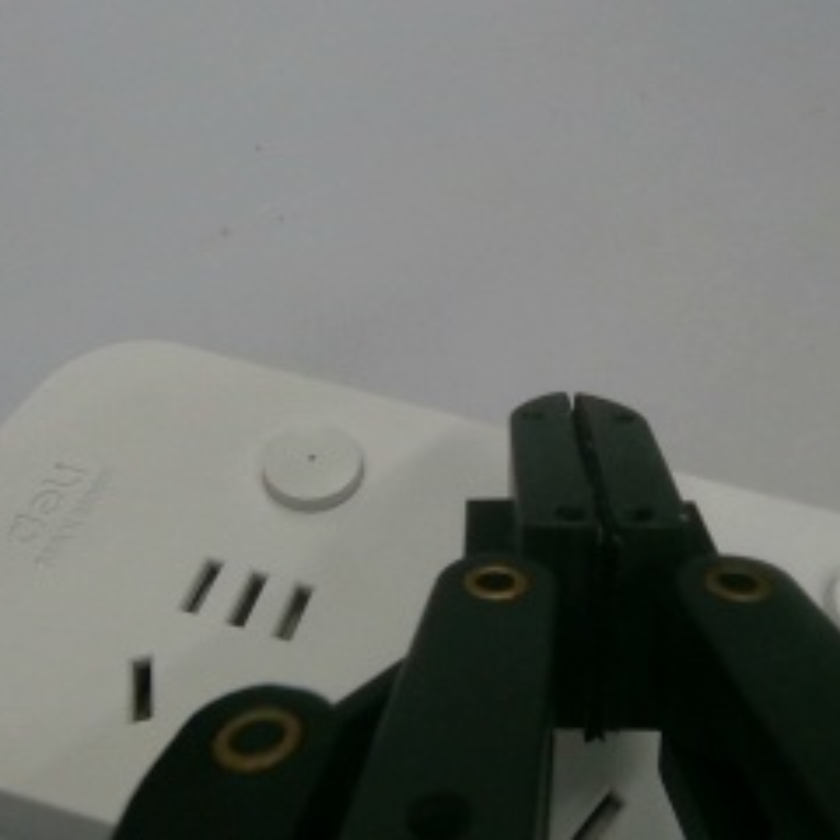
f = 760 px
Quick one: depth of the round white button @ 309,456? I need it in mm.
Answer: Looks like 111 millimeters.
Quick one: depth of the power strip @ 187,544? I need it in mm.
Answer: Looks like 102 millimeters.
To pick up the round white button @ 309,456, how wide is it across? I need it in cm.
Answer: Roughly 1.4 centimeters.
